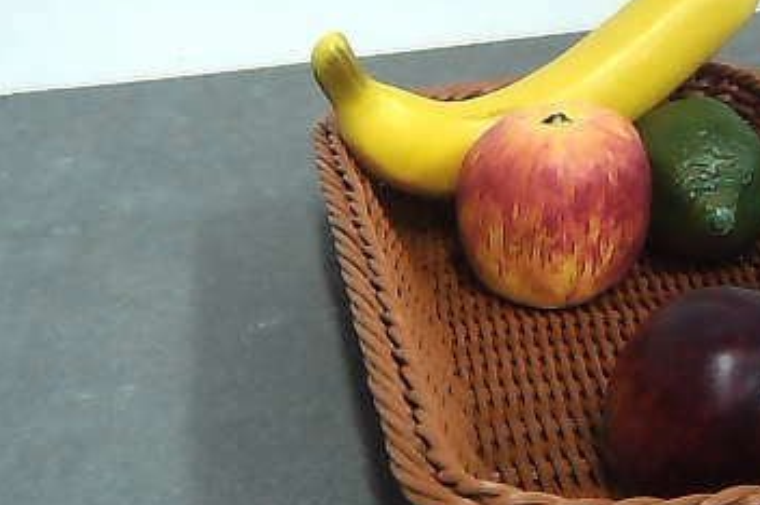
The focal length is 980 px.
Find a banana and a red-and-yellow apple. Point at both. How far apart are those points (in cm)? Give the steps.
Banana: at (406, 137), depth ~ 38.7 cm
Red-and-yellow apple: at (551, 206), depth ~ 33.8 cm
Difference across the image ~ 5.5 cm
Depth difference = 38.7 - 33.8 = 4.9 cm
Straight-line distance = sqrt(difference across the image**2 + depth difference**2) = sqrt(5.5**2 + 4.9**2) = 7.4 cm
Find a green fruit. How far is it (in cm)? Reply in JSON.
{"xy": [709, 162], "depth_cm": 35.9}
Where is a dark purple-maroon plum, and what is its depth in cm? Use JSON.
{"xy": [739, 385], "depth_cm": 24.4}
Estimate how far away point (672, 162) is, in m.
0.36
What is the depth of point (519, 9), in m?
0.70
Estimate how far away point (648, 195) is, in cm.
35.4
